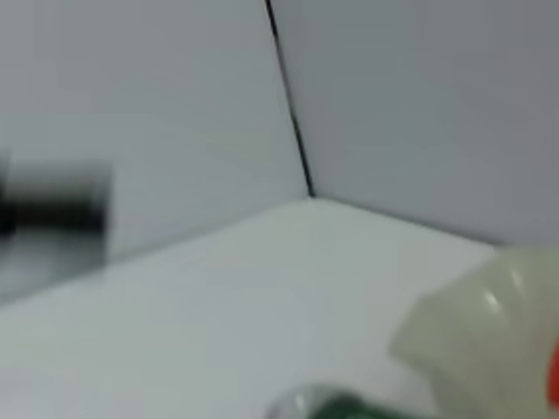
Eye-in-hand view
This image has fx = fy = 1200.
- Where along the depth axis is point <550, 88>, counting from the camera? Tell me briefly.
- Around 0.705 meters.
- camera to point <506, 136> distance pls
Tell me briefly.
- I'd estimate 0.754 meters.
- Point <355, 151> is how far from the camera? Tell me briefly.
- Close to 0.916 meters.
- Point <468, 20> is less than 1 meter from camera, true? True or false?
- true
